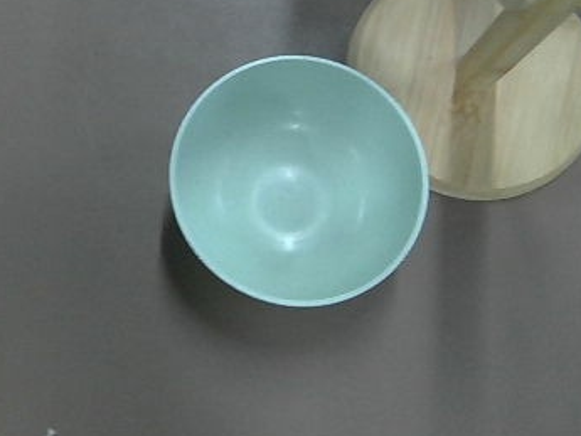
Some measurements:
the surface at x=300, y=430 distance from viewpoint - 44.5 centimetres.
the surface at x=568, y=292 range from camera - 47.3 centimetres.
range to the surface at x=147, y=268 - 45.1 centimetres.
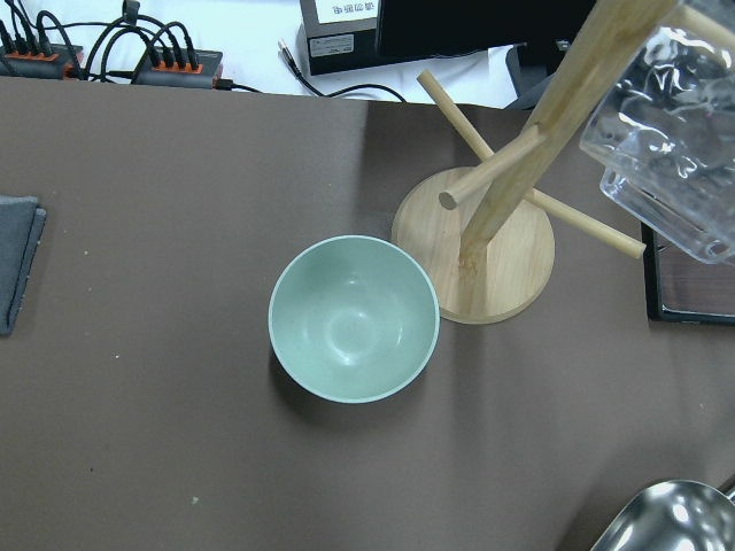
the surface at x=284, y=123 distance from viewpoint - 52.7 centimetres.
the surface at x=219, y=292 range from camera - 47.8 centimetres.
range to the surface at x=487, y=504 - 43.6 centimetres.
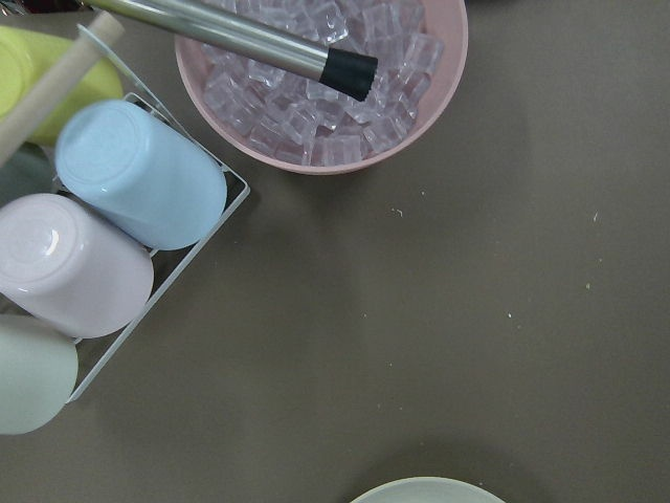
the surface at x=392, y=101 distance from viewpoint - 36.9 centimetres.
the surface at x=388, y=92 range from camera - 37.1 centimetres.
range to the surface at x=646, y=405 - 39.4 centimetres.
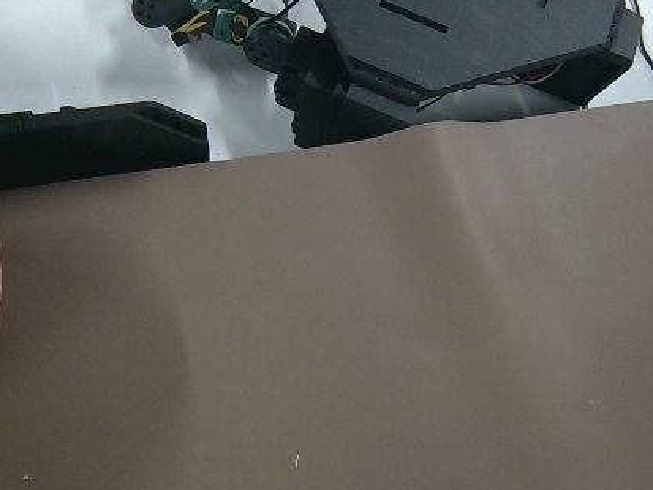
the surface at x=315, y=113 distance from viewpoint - 56.5 centimetres.
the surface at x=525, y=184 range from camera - 52.2 centimetres.
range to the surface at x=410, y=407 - 44.3 centimetres.
